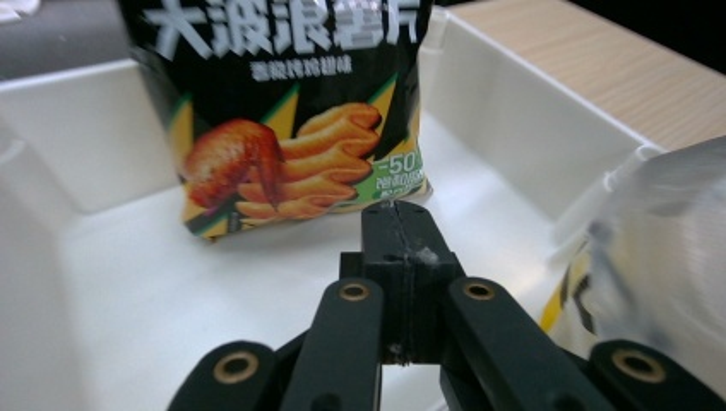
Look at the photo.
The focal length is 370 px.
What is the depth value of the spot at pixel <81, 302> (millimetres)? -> Somewhere near 187 millimetres.
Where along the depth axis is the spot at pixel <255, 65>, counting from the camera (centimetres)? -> Somewhere near 15.1 centimetres.
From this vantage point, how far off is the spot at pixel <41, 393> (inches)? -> The spot at pixel <41, 393> sits about 5.3 inches away.
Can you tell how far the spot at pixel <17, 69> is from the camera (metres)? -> That's 1.310 metres.
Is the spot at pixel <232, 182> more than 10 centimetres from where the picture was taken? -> yes
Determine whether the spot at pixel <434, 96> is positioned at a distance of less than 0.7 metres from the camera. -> yes
